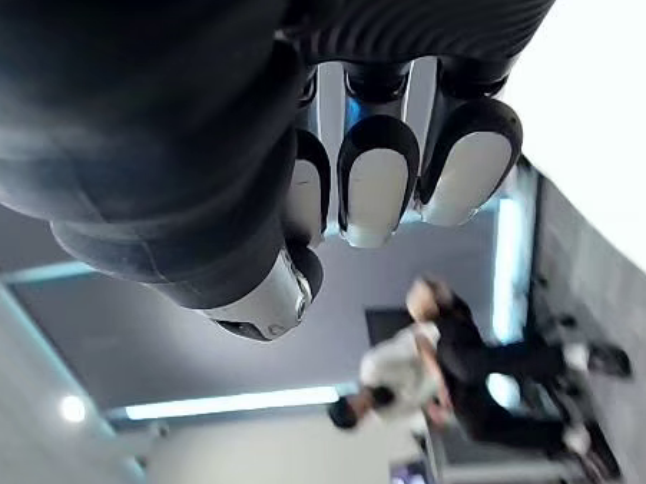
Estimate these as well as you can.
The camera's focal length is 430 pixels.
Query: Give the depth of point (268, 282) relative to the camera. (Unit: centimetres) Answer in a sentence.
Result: Judging by eye, point (268, 282) is 10.9 centimeters from the camera.
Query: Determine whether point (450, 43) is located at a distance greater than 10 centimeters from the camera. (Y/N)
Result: N
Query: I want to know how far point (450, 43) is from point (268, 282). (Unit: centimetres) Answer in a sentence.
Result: In the real scene, point (450, 43) and point (268, 282) are separated by 6.4 centimeters, point to point.
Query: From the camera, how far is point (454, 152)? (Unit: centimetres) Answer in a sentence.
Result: Point (454, 152) appears at a camera distance of 12.9 centimeters.
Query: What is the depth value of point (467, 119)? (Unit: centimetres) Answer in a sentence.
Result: The range from the camera to point (467, 119) is 12.3 centimeters.
